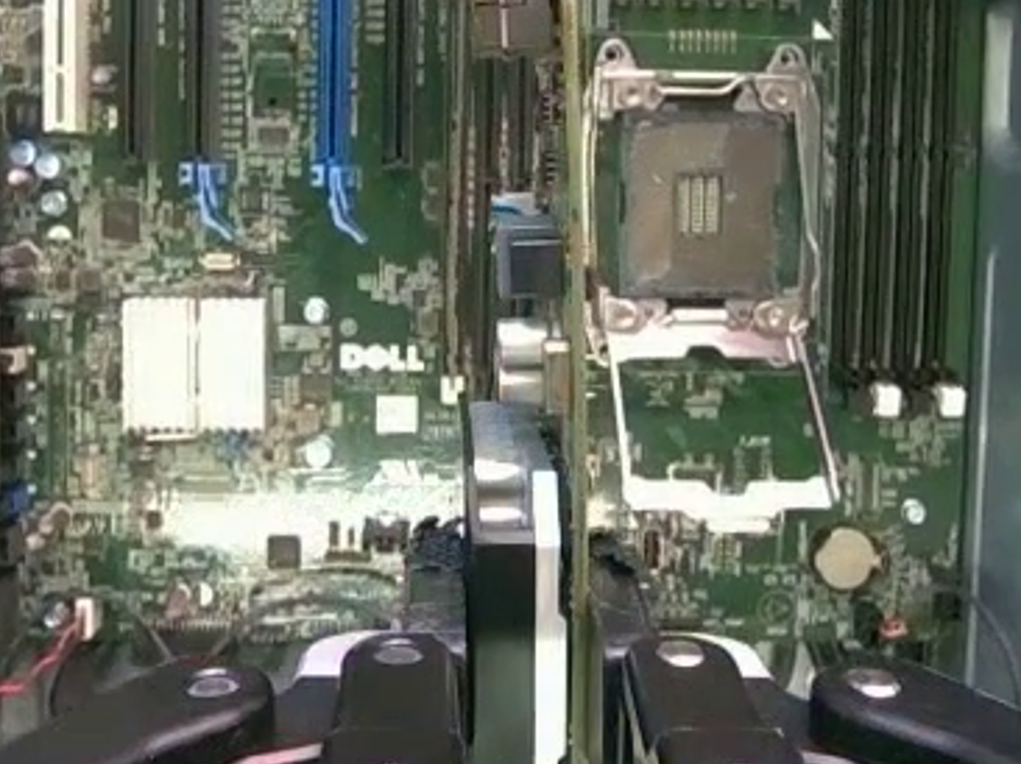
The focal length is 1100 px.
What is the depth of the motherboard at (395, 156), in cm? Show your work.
Real size ≈ 30.3 cm
Endpoints: (9, 148), (974, 170)
Size in pixels = √((974 - 9)² + (170 - 148)²) = 965 px
Distance = focal length · real size / size in pixels = 1100 · 30.3 / 965 = 34.5 cm
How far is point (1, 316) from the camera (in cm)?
34.1
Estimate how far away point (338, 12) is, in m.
0.337
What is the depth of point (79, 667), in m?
0.349
